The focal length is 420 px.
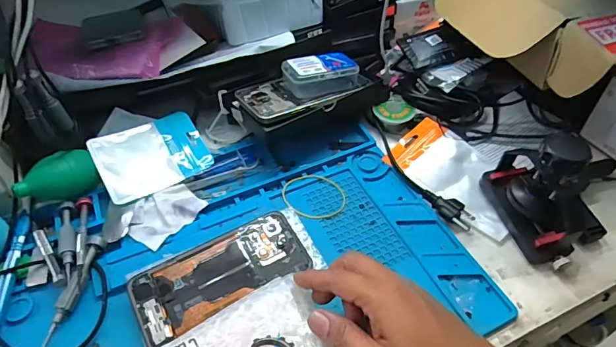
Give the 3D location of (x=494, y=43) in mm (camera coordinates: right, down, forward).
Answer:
(204, -142, 461)

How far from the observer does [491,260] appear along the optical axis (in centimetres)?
42.6

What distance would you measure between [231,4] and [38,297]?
0.379m

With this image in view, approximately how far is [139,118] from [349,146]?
265mm

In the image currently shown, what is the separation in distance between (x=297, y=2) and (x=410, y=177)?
0.881 feet

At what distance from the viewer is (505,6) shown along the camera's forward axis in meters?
0.471

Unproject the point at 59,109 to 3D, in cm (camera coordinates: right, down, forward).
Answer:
(-27.4, -7.1, 46.7)

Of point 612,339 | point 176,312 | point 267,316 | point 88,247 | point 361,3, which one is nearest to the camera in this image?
point 267,316

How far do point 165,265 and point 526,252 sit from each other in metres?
0.351

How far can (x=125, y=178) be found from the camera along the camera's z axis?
0.471 metres

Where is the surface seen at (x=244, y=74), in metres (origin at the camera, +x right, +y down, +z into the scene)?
(-0.082, -0.128, 0.548)

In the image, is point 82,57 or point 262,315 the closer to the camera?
point 262,315

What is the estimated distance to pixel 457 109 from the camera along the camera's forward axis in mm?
564

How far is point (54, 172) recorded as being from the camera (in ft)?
1.455

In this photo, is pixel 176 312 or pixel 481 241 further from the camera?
pixel 481 241

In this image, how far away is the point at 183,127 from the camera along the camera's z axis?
1.708ft

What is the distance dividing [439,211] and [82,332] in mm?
363

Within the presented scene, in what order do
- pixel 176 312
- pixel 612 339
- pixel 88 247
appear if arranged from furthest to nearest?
pixel 612 339, pixel 88 247, pixel 176 312

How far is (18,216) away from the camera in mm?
443

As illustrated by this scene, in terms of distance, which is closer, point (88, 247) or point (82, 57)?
point (88, 247)

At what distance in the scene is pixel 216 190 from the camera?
48.9 cm

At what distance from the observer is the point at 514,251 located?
16.88 inches

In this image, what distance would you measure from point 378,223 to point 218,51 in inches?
11.68
